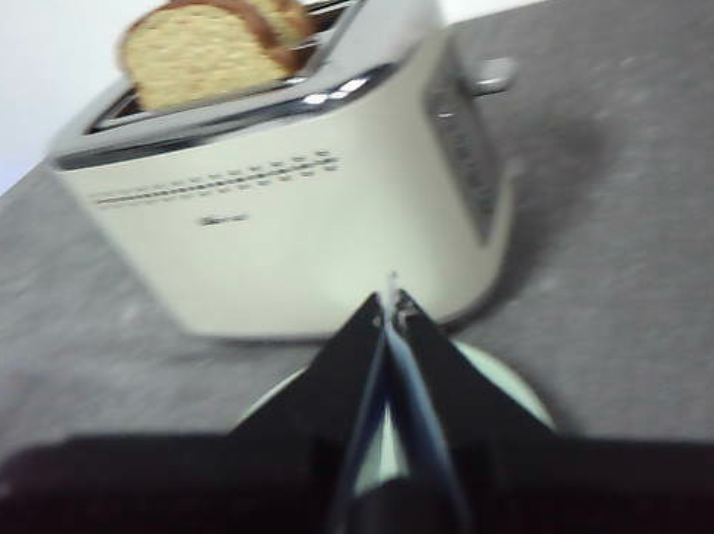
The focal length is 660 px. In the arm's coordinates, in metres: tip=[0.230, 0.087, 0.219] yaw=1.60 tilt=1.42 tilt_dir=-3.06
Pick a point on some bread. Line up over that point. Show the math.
Bread: at (196, 53)
Where the gripper would land: below the picture
Gap right in the picture ≈ -0.108 m
Gap up in the picture ≈ 0.241 m
Picture right, in the arm's axes = (cos(yaw), sin(yaw)) = (cos(1.60), sin(1.60)) = (-0.029, 1.000)
Picture up, in the arm's axes = (-sin(yaw), cos(yaw)) = (-1.000, -0.029)
Move = gap right * picture right + gap up * picture up = -0.108 * (-0.029, 1.000) + 0.241 * (-1.000, -0.029) = (-0.238, -0.115) m
New position = tip + move = (0.230, 0.087) + (-0.238, -0.115) = (-0.008, -0.028) m
Distance to move = sqrt((-0.238)^2 + (-0.115)^2) = 0.264 m
Lined up to begin with (within 0.02 m)? 0.264 >= 0.02, so no
